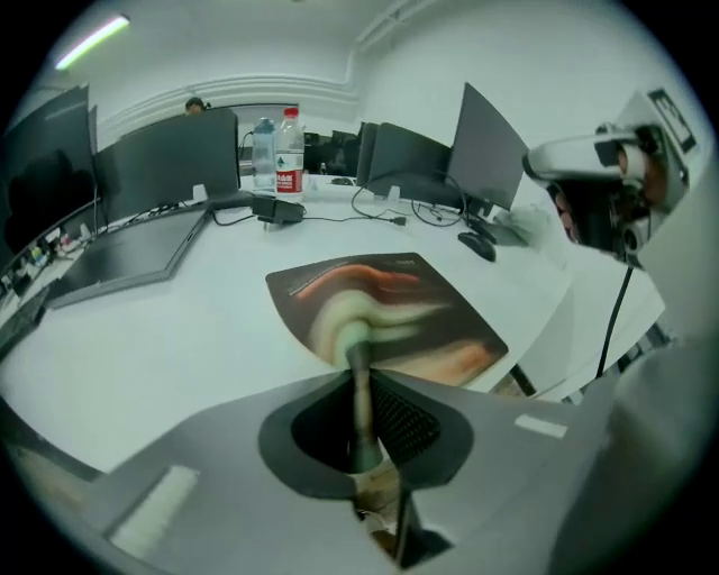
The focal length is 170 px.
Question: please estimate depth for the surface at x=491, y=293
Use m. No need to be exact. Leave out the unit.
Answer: 0.24

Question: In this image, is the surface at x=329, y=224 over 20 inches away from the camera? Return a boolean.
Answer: false

